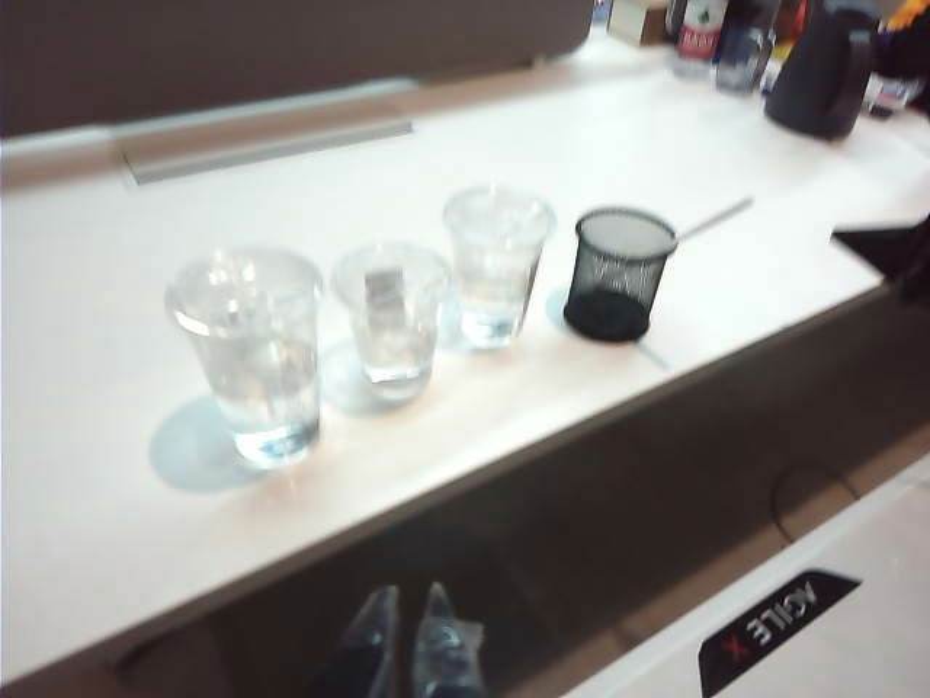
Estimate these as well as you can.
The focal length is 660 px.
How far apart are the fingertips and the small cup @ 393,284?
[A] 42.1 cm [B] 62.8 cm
A
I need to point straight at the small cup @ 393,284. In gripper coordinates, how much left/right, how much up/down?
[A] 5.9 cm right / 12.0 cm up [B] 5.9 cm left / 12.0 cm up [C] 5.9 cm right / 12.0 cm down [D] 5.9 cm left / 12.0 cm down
D
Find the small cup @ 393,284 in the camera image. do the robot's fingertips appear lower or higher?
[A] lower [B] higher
A
